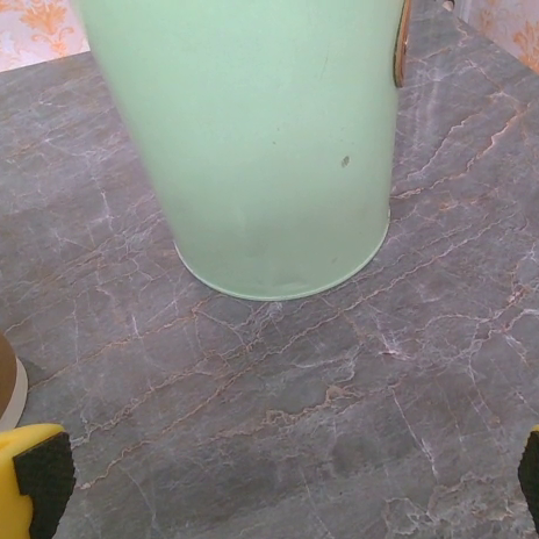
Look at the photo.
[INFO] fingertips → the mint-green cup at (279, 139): 8 cm.
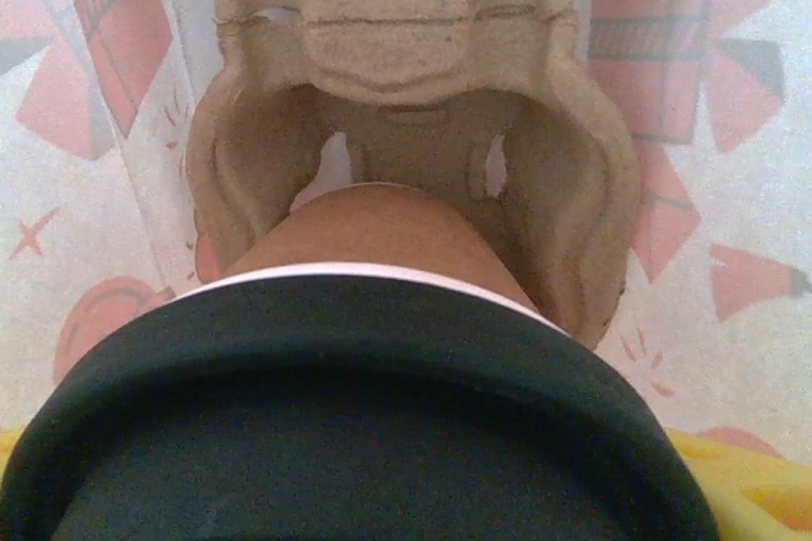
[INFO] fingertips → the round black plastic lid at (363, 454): 4 cm.
